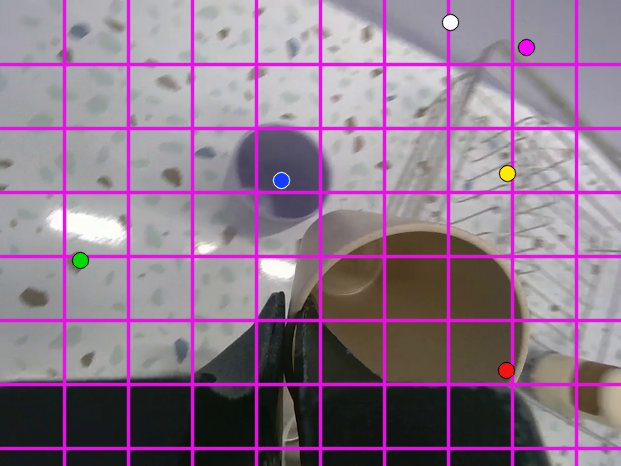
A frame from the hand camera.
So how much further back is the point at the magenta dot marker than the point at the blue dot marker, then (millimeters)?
about 96 millimeters
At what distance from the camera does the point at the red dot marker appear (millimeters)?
about 134 millimeters
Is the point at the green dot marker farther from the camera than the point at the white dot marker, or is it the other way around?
the point at the white dot marker
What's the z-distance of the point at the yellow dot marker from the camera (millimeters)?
about 530 millimeters
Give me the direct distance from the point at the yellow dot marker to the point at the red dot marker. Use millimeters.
about 464 millimeters
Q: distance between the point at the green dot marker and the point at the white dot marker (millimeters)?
about 464 millimeters
